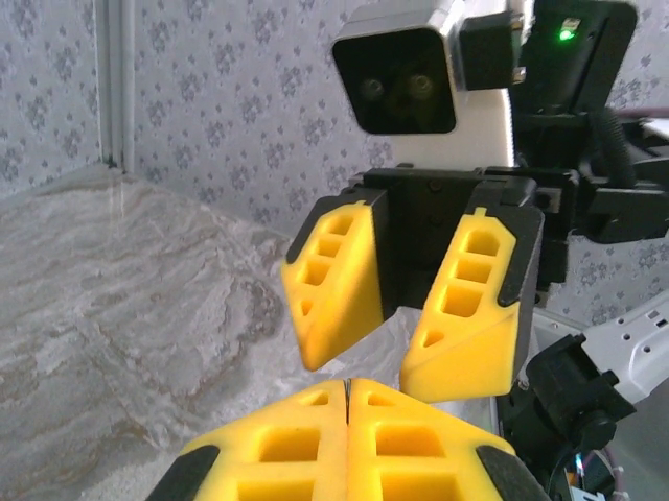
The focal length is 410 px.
Which is farther from the spot the photo was taken from, the point at (510, 272) or the point at (378, 435)?
Answer:
The point at (510, 272)
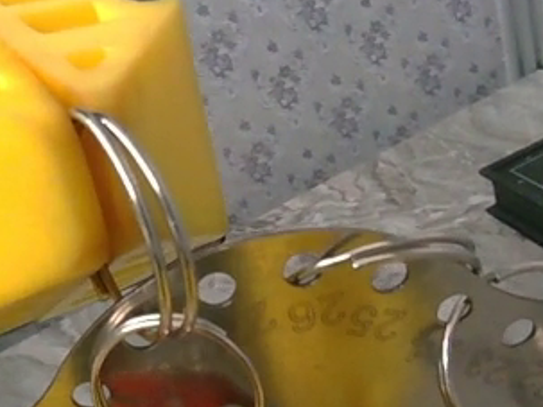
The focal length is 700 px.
Which is farther from the spot the photo was taken from, the point at (230, 210) or the point at (244, 246)?
Answer:
The point at (230, 210)
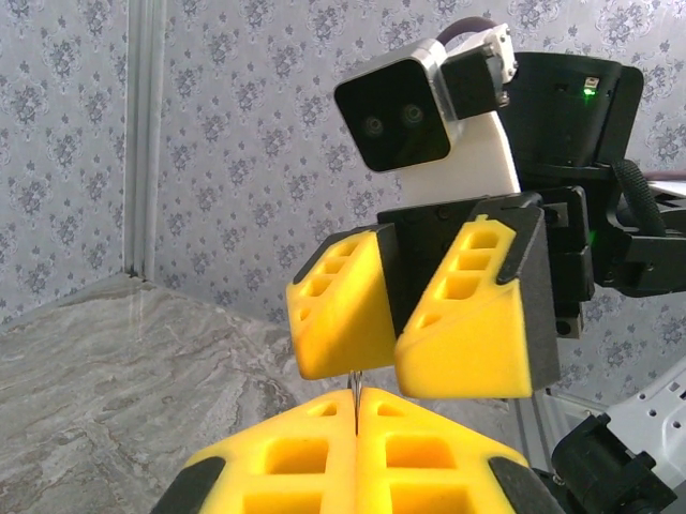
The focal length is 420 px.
Which is farther from the spot the photo was taken from, the point at (309, 209) or the point at (441, 381)?
Answer:
The point at (309, 209)
